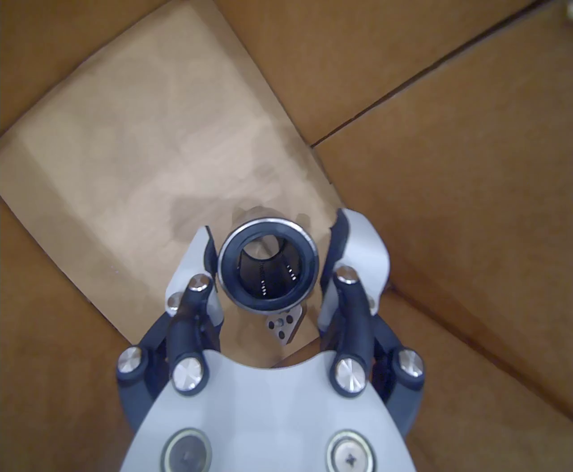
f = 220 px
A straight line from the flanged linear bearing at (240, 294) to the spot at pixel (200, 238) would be 34 mm long.
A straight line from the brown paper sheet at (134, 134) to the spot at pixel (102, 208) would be 59 mm long.
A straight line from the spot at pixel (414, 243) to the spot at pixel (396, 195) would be 32 mm long.
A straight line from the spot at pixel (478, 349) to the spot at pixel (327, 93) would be 163 mm long.
